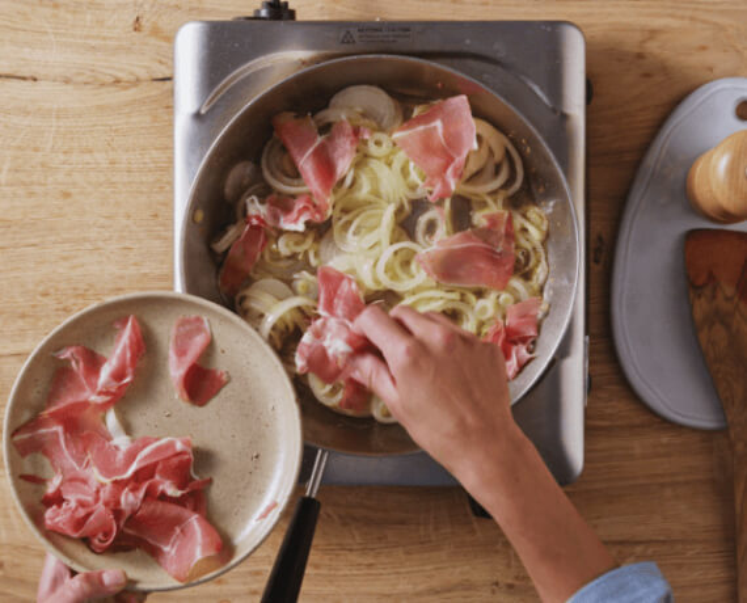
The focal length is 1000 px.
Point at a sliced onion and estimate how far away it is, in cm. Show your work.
Pixel: (370, 105)
Endpoints: (337, 93), (401, 117)
Span in the image = √((401 - 337)² + (117 - 93)²) = 68 px
Real span ≈ 4.9 cm
Depth = focal length × real span / span in the image = 1000 × 4.9 / 68 = 72.1 cm
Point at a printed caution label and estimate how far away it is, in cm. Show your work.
Pixel: (376, 34)
Endpoints: (340, 36), (412, 32)
Span in the image = √((412 - 340)² + (36 - 32)²) = 72 px
Real span ≈ 5.2 cm
Depth = focal length × real span / span in the image = 1000 × 5.2 / 72 = 72.2 cm
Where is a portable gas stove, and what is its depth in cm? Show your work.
Pixel: (465, 50)
Endpoints: (265, 3), (579, 471)
Span in the image = √((579 - 265)² + (471 - 3)²) = 564 px
Real span ≈ 40.5 cm
Depth = focal length × real span / span in the image = 1000 × 40.5 / 564 = 71.8 cm
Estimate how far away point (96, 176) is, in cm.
77.2
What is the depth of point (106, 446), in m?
0.646
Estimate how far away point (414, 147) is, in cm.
70.2
